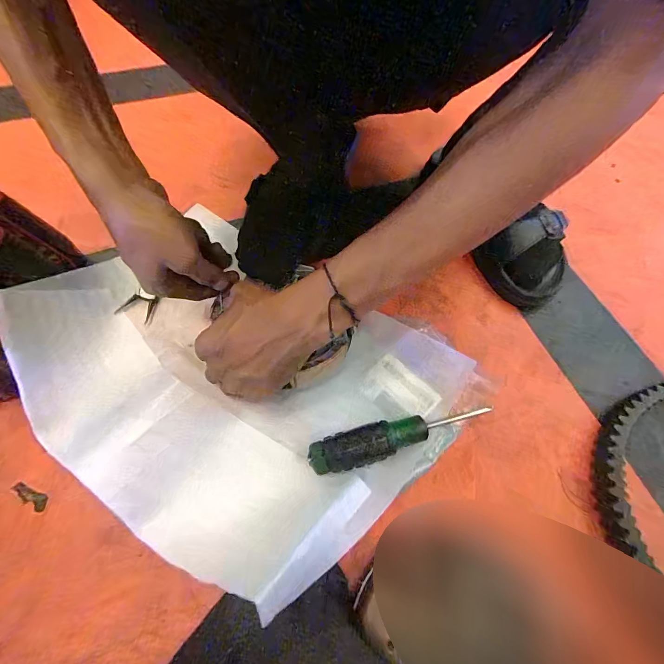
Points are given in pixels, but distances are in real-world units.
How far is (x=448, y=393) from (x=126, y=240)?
0.303 meters

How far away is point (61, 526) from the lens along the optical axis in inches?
11.48

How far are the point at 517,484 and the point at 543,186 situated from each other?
26.0 centimetres

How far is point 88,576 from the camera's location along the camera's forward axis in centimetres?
27.4

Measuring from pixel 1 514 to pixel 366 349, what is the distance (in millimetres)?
349

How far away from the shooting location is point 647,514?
0.300m

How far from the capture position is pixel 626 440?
0.320 m

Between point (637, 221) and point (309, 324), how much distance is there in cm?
53.3

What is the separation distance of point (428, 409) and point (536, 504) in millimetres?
124

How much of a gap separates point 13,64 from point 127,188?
3.91 inches

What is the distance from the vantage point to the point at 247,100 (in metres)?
0.407

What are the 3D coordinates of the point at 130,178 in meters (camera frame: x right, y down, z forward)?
(-0.144, -0.110, 0.249)

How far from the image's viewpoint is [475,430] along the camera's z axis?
345 mm

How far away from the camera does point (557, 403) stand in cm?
35.7

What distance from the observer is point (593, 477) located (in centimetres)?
31.6

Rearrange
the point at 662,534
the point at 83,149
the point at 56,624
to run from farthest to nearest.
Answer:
1. the point at 662,534
2. the point at 56,624
3. the point at 83,149

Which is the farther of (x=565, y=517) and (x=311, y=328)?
(x=565, y=517)

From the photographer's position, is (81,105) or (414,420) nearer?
(81,105)

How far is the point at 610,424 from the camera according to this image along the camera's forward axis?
1.103 ft

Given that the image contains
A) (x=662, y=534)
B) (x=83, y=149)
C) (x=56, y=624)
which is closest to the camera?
(x=83, y=149)

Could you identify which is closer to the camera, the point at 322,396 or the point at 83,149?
the point at 83,149

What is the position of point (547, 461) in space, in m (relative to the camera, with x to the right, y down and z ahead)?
(0.204, 0.123, 0.329)

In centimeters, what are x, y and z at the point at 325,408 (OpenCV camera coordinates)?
(-0.6, 7.5, 33.9)
